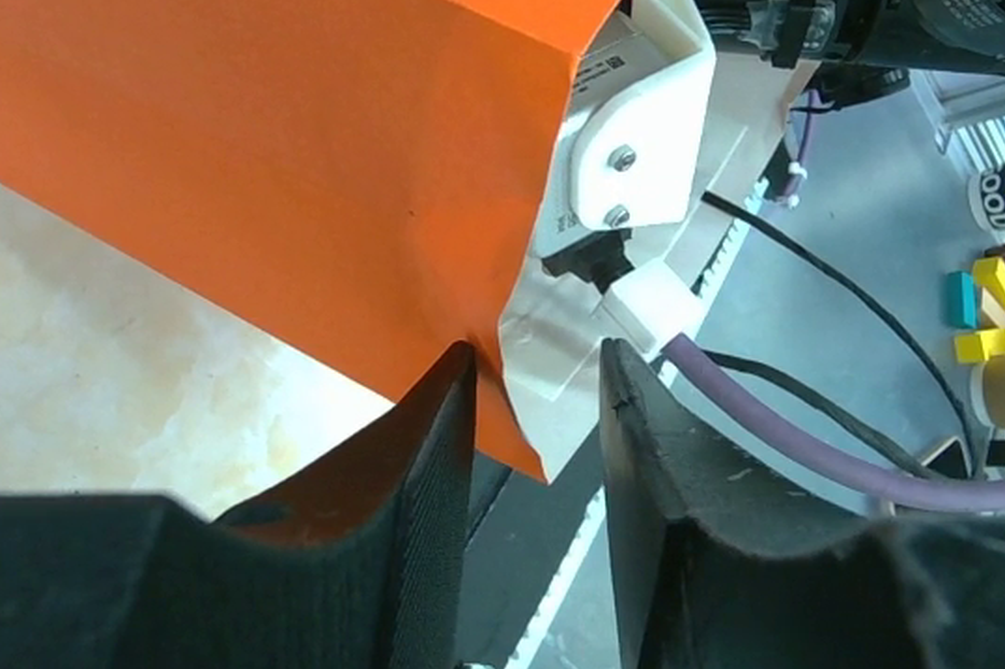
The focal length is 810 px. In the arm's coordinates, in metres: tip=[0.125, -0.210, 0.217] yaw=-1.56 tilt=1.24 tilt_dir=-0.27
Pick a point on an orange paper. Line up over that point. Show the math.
Orange paper: pixel (225, 15)
Going straight down, the gripper lands at: (188, 414)
Error right in the picture ~ -0.061 m (measured in the arm's xy plane; from this camera angle, the point appears right of the landing spot)
Error up in the picture ~ 0.050 m
Picture right, in the arm's axes = (cos(yaw), sin(yaw)) = (cos(-1.56), sin(-1.56)) = (0.011, -1.000)
Picture up, in the arm's axes = (-sin(yaw), cos(yaw)) = (1.000, 0.011)
Move = error right * picture right + error up * picture up = -0.061 * (0.011, -1.000) + 0.050 * (1.000, 0.011) = (0.049, 0.062) m
Goal = tip + move = (0.125, -0.210) + (0.049, 0.062) = (0.174, -0.148) m
Length of the move = sqrt(0.049**2 + 0.062**2) = 0.079 m
Lined up before moving (within 0.02 m)? 0.079 >= 0.02, so no
